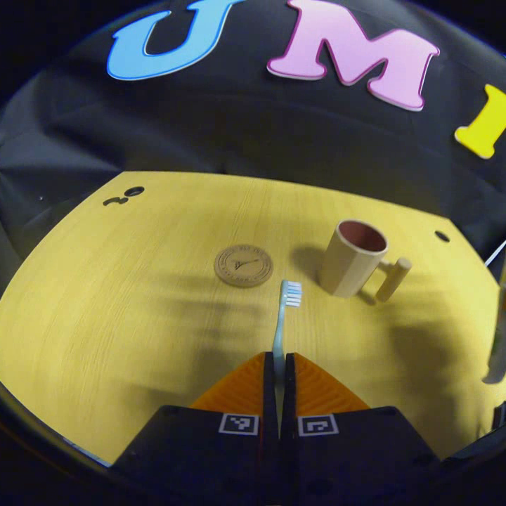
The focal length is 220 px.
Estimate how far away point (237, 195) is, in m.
0.51
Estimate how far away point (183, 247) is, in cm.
35.8
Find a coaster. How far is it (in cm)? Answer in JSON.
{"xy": [243, 266], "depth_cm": 34.9}
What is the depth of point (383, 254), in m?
0.27
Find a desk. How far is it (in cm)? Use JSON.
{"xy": [114, 308], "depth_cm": 24.3}
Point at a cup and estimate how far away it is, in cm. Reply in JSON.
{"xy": [353, 258], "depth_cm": 27.3}
